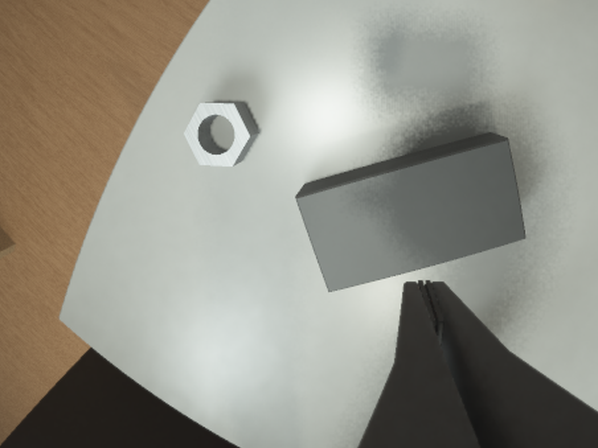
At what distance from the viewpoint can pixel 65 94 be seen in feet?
3.745

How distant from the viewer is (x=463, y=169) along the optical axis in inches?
7.92

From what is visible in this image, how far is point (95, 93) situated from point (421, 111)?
120.5 cm

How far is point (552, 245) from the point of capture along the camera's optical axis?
240 mm

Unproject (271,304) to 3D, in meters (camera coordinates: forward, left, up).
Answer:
(0.290, 0.021, -0.059)

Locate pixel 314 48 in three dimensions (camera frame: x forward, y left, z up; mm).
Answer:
(229, -7, 108)

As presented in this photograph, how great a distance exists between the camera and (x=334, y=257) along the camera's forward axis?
0.230m

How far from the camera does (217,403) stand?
1.102ft

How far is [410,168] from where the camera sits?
0.676ft

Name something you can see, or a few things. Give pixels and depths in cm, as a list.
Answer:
- block (413,210): 21.3 cm
- nut (204,139): 24.8 cm

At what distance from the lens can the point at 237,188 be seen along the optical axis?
0.266m

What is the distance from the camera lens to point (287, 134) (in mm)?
249
